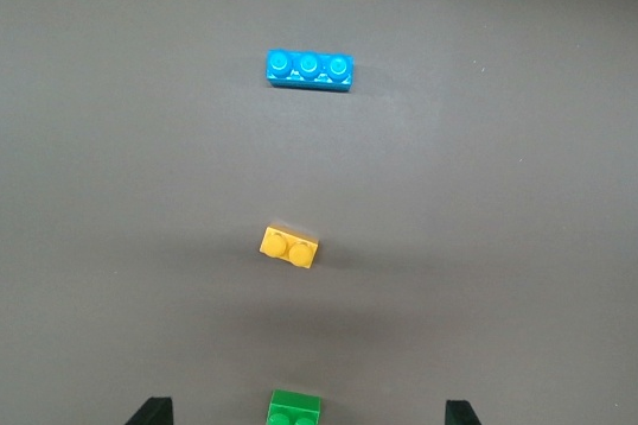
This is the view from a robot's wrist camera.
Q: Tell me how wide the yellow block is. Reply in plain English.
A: 3.3 cm or so.
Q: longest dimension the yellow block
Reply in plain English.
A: Best guess, 6.1 cm.
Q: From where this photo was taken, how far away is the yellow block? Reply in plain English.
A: The camera is 52.8 cm from the yellow block.
